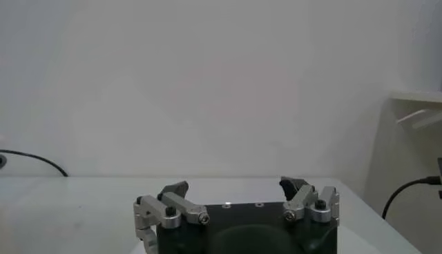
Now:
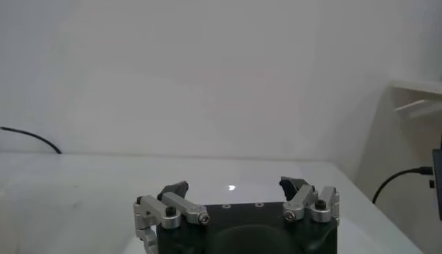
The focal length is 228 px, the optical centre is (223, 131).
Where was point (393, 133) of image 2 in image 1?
[397, 145]
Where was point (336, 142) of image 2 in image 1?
[340, 157]
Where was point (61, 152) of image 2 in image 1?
[67, 176]
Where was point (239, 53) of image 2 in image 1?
[238, 73]
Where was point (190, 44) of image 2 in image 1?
[191, 66]
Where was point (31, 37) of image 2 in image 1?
[43, 66]
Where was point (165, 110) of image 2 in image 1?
[168, 130]
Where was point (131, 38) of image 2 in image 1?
[135, 63]
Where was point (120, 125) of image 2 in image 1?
[124, 147]
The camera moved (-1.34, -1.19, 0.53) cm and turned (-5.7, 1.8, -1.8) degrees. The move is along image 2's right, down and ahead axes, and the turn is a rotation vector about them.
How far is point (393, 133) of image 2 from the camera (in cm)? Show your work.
Same point in image 1: (397, 145)
Lens distortion: small
Without the rotation = (397, 145) rotated by (5.7, -1.8, 1.8) degrees = (385, 127)
Disparity in x = 385 - 393 = -8 px, too small to triangulate
Estimated depth ~ 52.2 cm
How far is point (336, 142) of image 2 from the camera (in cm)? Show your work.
Same point in image 1: (340, 157)
Lens distortion: small
Without the rotation = (340, 157) rotated by (5.7, -1.8, 1.8) degrees = (330, 137)
Disparity in x = 330 - 336 = -6 px, too small to triangulate
Estimated depth ~ 57.1 cm
